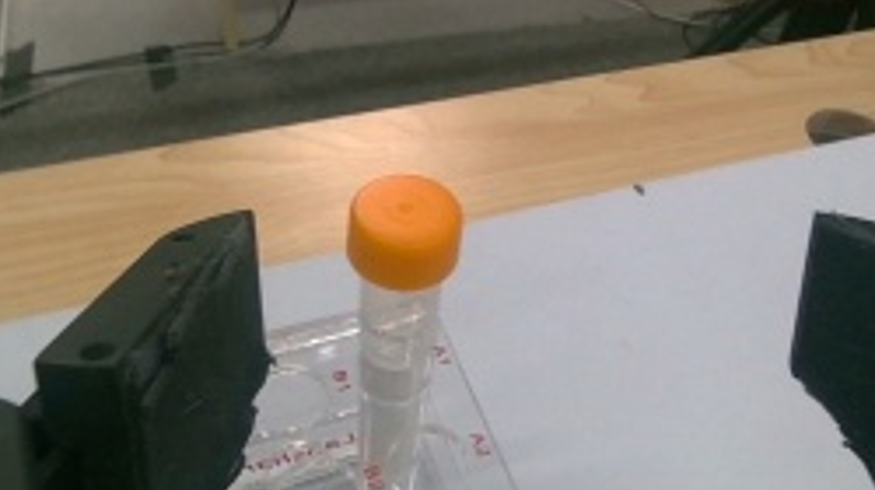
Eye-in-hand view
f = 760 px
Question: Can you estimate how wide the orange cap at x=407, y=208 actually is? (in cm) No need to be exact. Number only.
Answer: 2

